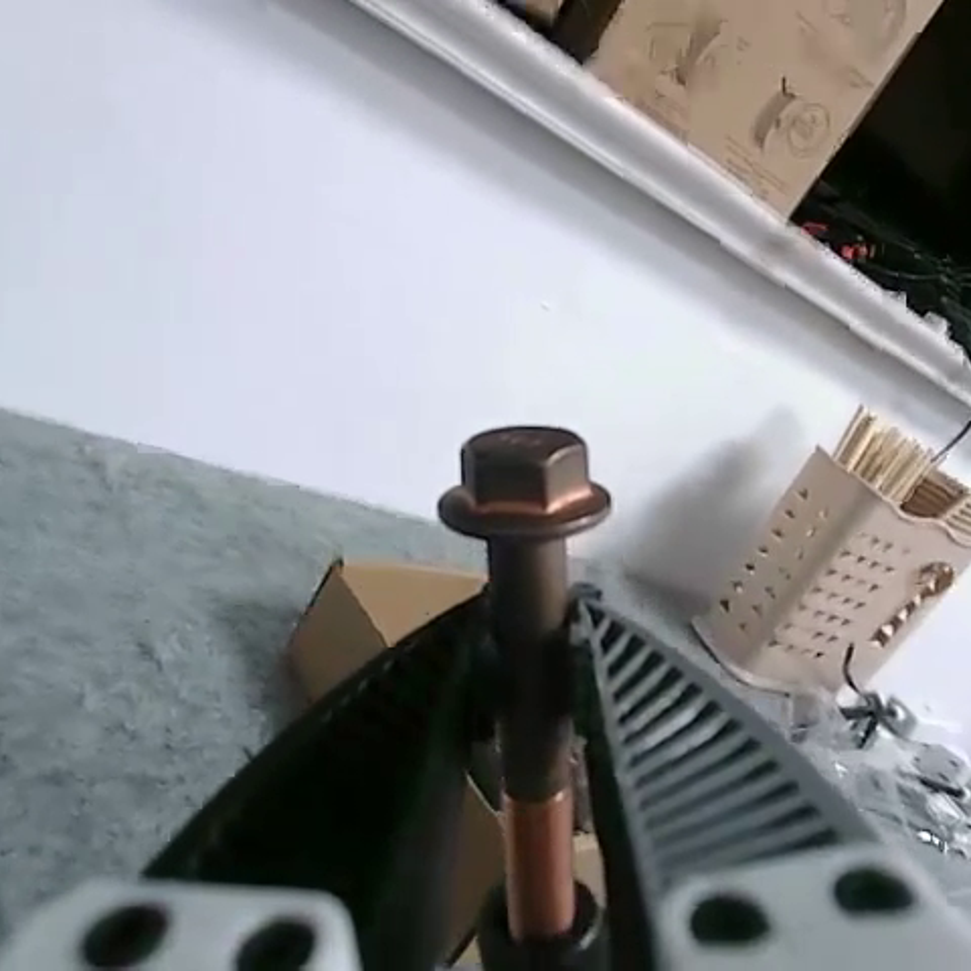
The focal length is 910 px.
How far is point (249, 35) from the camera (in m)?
0.39
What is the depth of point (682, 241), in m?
0.55
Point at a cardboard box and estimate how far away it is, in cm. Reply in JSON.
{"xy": [763, 81], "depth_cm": 54.7}
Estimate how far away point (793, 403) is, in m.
0.67
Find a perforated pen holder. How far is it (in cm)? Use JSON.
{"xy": [844, 571], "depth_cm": 60.5}
